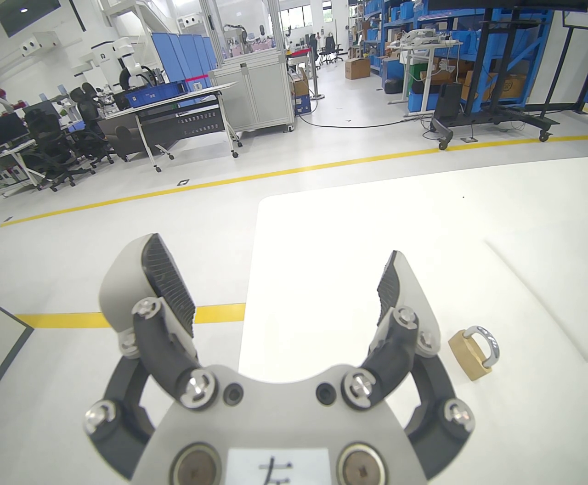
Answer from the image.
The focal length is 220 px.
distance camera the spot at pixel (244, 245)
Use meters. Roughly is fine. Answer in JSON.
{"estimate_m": 1.60}
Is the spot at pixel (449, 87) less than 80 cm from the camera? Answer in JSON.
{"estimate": false}
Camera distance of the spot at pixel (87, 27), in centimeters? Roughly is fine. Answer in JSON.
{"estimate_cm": 470}
